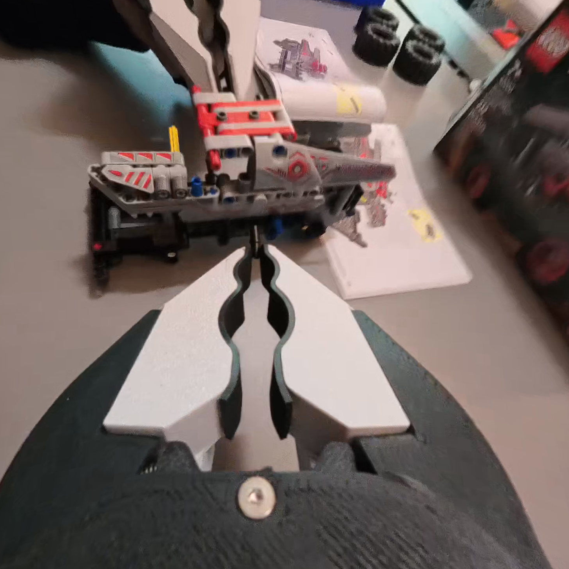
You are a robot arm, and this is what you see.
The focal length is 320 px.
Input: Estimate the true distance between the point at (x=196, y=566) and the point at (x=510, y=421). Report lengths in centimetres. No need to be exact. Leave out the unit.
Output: 26
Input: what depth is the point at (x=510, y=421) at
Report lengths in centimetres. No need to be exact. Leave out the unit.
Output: 23
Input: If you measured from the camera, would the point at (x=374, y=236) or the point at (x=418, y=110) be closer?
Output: point at (x=374, y=236)
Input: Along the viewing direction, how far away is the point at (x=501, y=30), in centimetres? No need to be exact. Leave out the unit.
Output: 227
